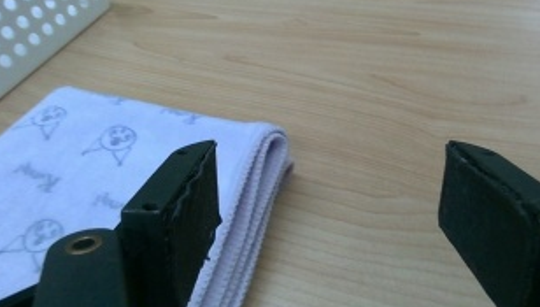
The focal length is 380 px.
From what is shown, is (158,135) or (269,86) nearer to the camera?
(158,135)

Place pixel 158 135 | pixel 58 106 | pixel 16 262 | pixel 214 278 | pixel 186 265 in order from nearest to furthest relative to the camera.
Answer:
pixel 186 265, pixel 214 278, pixel 16 262, pixel 158 135, pixel 58 106

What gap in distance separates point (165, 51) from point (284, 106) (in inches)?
4.98

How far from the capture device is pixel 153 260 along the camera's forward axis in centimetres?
7.0

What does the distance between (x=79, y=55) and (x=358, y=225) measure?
28.1 centimetres

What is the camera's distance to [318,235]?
19.0 centimetres

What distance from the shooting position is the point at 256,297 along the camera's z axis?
176 millimetres

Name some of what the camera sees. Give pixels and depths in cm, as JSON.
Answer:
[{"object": "towel", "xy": [76, 186], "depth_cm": 20.2}]

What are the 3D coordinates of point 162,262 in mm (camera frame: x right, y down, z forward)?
(-19, 19, 70)

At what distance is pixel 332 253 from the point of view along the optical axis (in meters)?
0.183

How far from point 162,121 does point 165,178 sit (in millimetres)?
144

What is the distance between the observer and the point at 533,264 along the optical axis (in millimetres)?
64

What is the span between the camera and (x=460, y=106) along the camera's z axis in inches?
9.03

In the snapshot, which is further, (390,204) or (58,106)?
(58,106)

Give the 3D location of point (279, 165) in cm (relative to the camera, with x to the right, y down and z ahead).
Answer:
(0.5, 0.6, 18.9)

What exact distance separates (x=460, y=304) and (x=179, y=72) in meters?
0.240

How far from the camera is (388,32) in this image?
0.289 metres

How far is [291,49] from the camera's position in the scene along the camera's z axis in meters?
0.294
